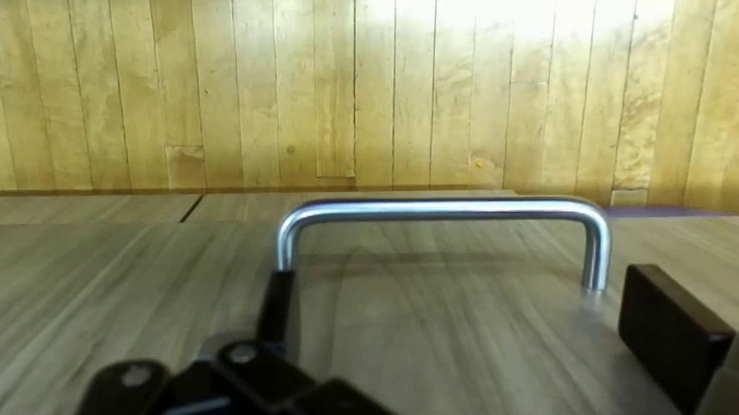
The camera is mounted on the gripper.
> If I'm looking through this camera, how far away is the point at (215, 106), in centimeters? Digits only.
89.6
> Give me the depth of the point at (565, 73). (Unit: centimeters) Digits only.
91.4
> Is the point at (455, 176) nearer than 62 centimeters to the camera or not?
No
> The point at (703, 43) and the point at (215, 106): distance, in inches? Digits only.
28.6
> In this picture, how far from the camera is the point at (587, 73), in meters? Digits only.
0.916
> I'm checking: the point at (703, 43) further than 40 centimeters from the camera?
Yes
